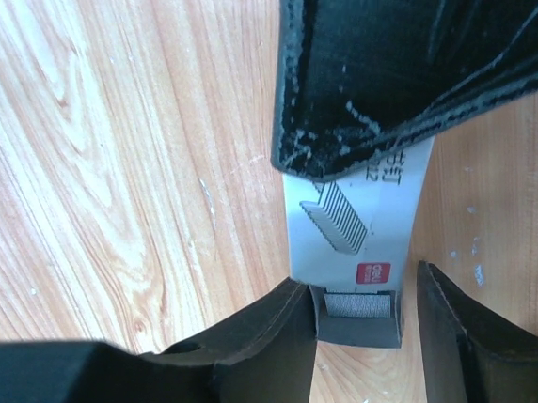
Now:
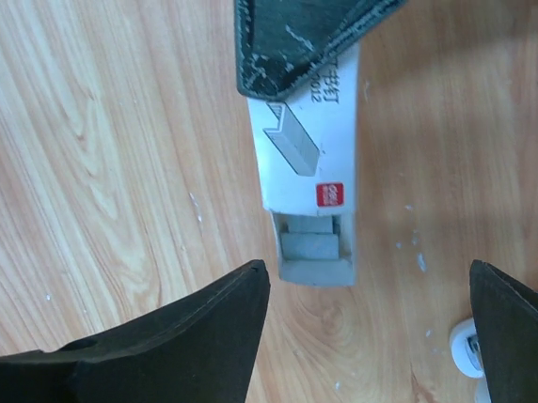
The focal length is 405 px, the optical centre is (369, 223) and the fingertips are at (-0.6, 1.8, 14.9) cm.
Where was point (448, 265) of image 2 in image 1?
[510, 280]
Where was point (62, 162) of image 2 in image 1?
[41, 134]
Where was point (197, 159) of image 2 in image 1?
[210, 137]
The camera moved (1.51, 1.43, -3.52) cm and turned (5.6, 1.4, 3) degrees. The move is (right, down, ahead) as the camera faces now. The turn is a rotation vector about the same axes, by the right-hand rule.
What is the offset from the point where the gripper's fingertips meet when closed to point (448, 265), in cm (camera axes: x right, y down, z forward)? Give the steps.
Match in image 1: (510, 280)
Lens distortion: small
Without the rotation = (510, 280) rotated by (-5.6, -1.4, -3) degrees = (505, 313)
Disparity in x = 505 − 448 = 57 px
Pixels from centre = 505 − 369 = 136 px
Depth = (focal length × move right − pixels from centre × move ahead) / disparity = (405 × 1.51 − 136 × (-3.52)) / 57 = (611.55 − (-478.72)) / 57 = 1090.27 / 57 = 19.1 cm
Right of the camera = (x − centre x) × depth / focal length = (448 − 369) × 19.1 / 405 = 3.7 cm
Down from the camera = (y − centre y) × depth / focal length = (265 − 223) × 19.1 / 405 = 2.0 cm
Offset = (right, down, depth) − fingertips = (3.7, 2.0, 19.1) − (-0.6, 1.8, 14.9) = (4.3, 0.2, 4.2) cm
Is that point where the fingertips would close? no
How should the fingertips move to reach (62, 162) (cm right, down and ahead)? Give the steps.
Match in image 1: (41, 134)
Lens distortion: small
Without the rotation = (41, 134) rotated by (-5.6, -1.4, -3) degrees = (26, 191)
Disparity in x = 26 − 62 = -36 px
Pixels from centre = 26 − 369 = -343 px
Depth = (focal length × move right − pixels from centre × move ahead) / disparity = (405 × 1.51 − (-343) × (-3.52)) / (-36) = (611.55 − 1207.36) / (-36) = -595.81 / (-36) = 16.6 cm
Right of the camera ≈ -12.8 cm
Down from the camera ≈ -2.5 cm
Offset = (right, down, depth) − fingertips = (-12.8, -2.5, 16.6) − (-0.6, 1.8, 14.9) = (-12.2, -4.3, 1.7) cm
Is that point where the fingertips would close? no
